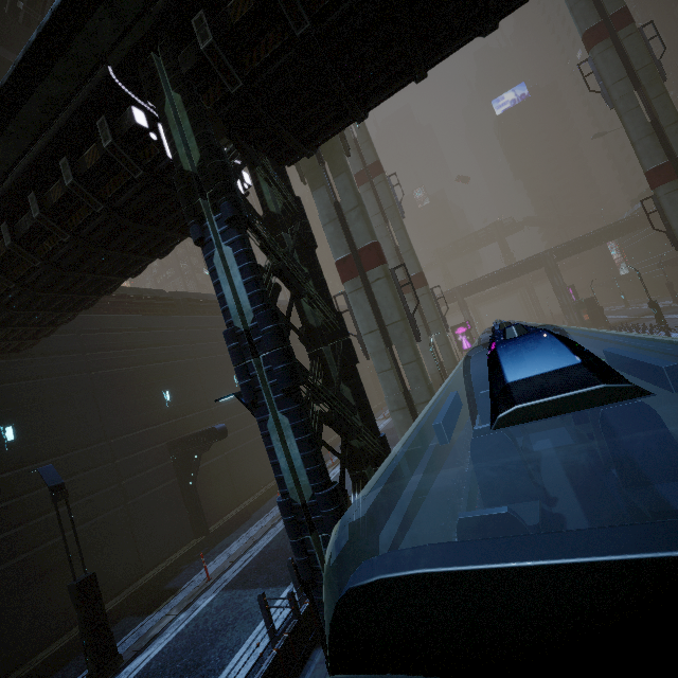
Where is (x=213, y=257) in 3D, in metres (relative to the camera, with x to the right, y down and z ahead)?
(-2.20, -1.42, 5.93)

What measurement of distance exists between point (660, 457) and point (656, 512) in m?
0.56

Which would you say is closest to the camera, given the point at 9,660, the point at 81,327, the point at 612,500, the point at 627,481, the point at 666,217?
the point at 627,481

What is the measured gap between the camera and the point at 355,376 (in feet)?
25.6

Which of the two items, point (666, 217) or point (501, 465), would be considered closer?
point (501, 465)

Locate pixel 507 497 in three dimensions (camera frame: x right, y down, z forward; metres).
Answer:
(1.70, 1.59, 3.41)

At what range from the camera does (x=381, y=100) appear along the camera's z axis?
7031 millimetres

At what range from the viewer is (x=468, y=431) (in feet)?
47.4

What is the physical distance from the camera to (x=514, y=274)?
52688mm

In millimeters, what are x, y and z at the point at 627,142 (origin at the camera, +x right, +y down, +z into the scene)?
(61792, -42064, 72562)

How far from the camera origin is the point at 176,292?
2250 centimetres

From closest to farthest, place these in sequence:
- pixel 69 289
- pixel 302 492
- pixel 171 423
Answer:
pixel 302 492 → pixel 69 289 → pixel 171 423

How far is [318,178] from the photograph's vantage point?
1577 centimetres

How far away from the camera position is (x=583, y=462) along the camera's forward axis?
15.4ft

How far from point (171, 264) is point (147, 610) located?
198 ft

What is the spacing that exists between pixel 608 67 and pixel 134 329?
3029 cm

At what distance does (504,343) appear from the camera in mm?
2621

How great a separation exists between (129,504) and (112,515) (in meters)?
0.77

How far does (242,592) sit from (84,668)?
14.5 feet

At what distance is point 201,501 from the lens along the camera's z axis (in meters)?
18.0

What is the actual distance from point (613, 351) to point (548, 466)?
184cm

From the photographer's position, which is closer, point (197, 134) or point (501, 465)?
point (501, 465)

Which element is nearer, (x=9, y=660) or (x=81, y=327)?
(x=9, y=660)
